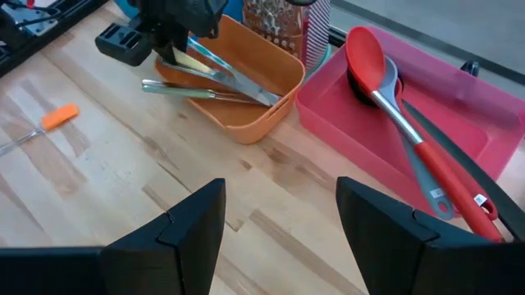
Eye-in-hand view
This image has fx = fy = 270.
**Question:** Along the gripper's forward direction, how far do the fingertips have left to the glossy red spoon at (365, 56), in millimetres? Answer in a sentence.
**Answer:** The gripper's remaining advance to be level with the glossy red spoon at (365, 56) is 320 millimetres.

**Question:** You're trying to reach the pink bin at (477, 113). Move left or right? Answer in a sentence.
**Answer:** In the photo, the pink bin at (477, 113) is found to the right of the gripper.

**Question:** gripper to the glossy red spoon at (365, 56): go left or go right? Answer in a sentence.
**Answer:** Horizontally, the glossy red spoon at (365, 56) is offset from the gripper to the right.

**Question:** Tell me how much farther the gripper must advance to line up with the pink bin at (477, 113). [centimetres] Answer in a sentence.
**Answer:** Counting only the direction the gripper points, the pink bin at (477, 113) is ahead of the jaw tips by 28.4 centimetres.

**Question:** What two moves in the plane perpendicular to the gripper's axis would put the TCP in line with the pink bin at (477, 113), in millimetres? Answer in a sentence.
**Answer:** To center the pink bin at (477, 113) on the tool axis, the gripper moves 305 millimetres to the right and 36 millimetres down.

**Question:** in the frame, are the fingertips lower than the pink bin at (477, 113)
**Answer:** Yes.

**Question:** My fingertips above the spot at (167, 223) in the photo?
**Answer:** Yes.

